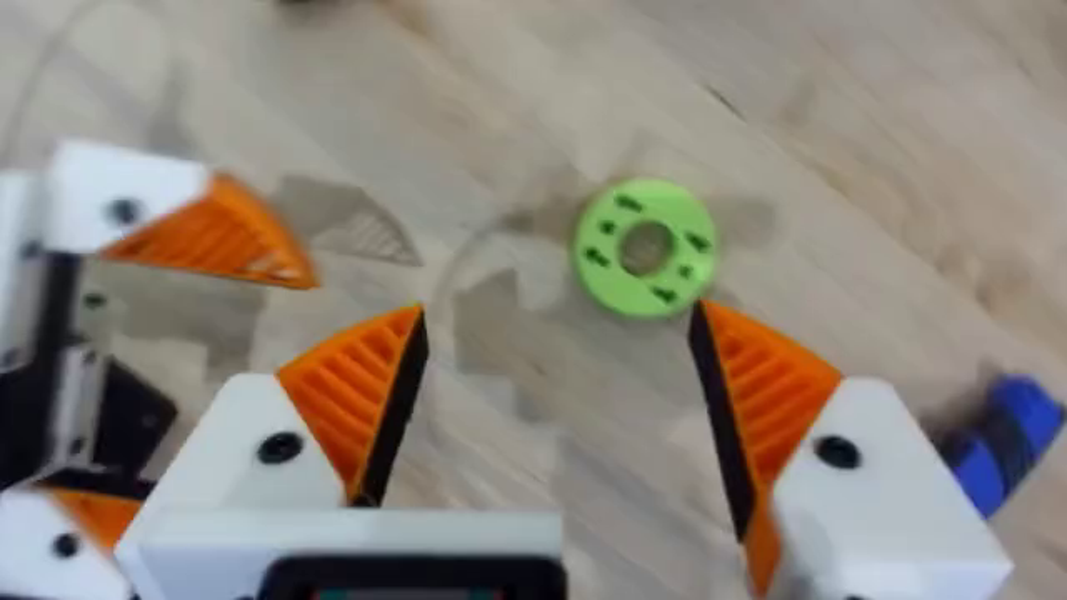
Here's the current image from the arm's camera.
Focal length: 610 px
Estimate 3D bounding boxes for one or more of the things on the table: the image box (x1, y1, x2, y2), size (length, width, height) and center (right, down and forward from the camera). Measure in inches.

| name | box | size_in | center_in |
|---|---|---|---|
| green ring | [572, 178, 717, 318] | [3.5, 3.3, 0.8] | [2.8, -1.3, 15.4] |

